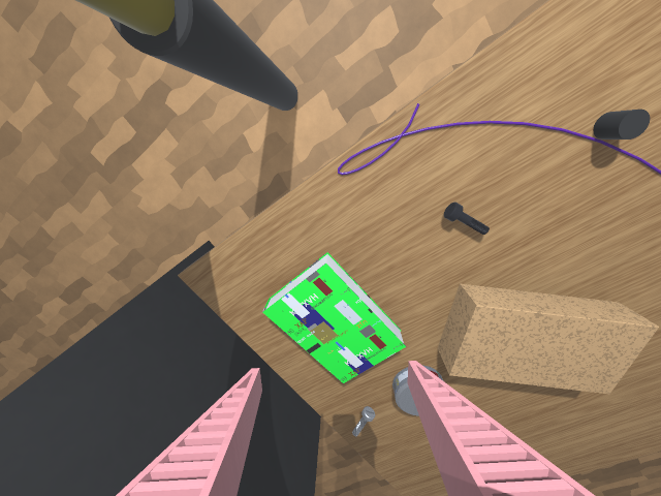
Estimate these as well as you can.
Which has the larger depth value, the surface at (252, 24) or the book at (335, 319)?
surface at (252, 24)
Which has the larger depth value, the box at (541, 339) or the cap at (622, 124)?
box
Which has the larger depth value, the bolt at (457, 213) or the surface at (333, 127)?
surface at (333, 127)
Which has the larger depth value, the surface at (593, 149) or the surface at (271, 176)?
surface at (271, 176)
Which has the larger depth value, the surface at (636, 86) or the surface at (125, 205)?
surface at (125, 205)
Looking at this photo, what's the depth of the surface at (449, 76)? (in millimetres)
289
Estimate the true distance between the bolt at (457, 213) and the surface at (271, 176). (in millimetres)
775
